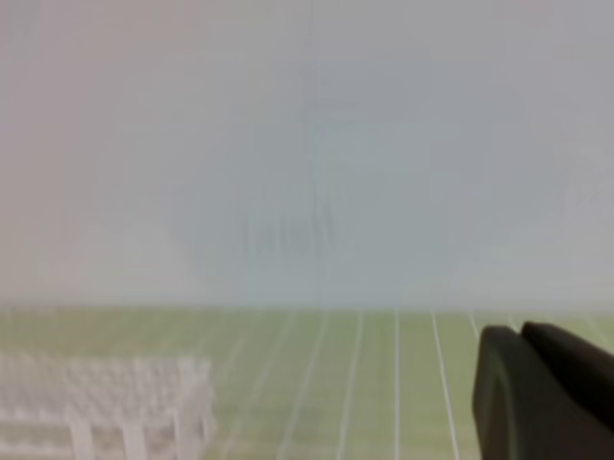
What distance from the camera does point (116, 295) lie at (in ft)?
2.897

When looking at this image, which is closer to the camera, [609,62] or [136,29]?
[609,62]

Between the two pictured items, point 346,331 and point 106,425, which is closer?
point 106,425

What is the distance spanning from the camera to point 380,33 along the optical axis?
691 millimetres

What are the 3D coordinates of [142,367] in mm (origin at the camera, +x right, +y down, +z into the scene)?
(-128, 101, 489)

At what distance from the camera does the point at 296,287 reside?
2.658 feet

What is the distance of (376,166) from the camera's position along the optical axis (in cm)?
73.9

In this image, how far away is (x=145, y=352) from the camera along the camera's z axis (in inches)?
27.38

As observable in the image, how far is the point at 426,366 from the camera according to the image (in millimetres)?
623

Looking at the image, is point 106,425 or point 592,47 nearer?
point 106,425

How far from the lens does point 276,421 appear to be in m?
0.529

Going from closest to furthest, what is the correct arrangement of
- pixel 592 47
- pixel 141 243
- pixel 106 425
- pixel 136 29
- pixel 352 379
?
1. pixel 106 425
2. pixel 352 379
3. pixel 592 47
4. pixel 136 29
5. pixel 141 243

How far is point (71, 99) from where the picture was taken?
0.799 meters

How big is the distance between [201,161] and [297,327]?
10.12 inches

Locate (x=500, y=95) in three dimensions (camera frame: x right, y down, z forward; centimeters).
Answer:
(24.0, -17.8, 69.1)

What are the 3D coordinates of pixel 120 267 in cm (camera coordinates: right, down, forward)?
(-26.1, 3.2, 86.9)

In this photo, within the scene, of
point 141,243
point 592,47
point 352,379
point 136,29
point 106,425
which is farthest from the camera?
point 141,243

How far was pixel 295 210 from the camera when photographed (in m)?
0.777

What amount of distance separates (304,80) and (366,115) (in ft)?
0.291

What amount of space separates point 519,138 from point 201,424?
0.492 metres

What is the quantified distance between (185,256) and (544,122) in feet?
1.639

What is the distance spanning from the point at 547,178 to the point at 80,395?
0.571 metres

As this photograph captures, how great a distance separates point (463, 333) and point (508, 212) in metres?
0.163
